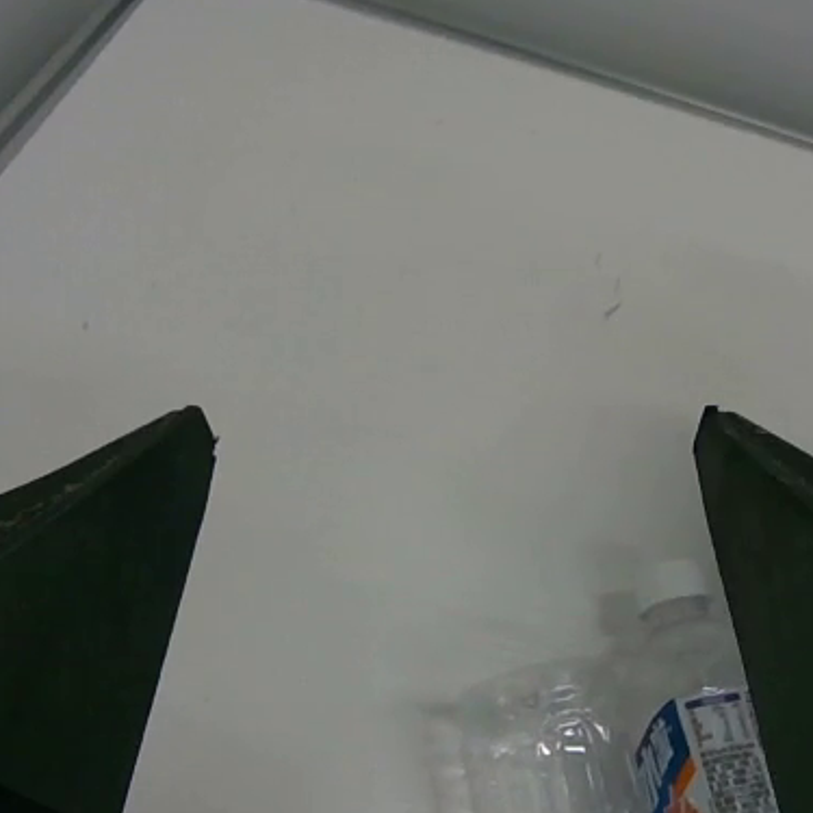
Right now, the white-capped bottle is twenty-two centimetres from the gripper tips.
